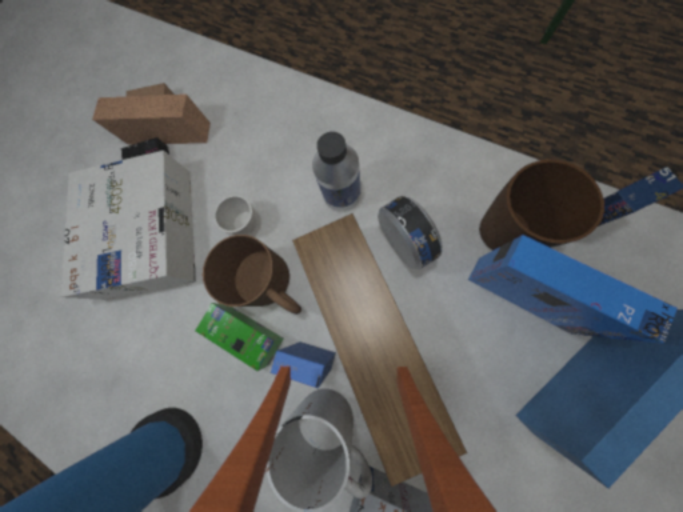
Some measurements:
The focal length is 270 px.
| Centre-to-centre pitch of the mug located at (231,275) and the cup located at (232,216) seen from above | 8.6 centimetres |
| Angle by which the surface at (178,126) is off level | 90° |
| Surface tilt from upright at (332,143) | 90° |
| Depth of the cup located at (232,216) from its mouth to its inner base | 3.5 centimetres |
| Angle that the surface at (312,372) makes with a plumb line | 89° |
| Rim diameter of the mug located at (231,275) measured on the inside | 7.7 centimetres |
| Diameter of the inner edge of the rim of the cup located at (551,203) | 7.9 centimetres |
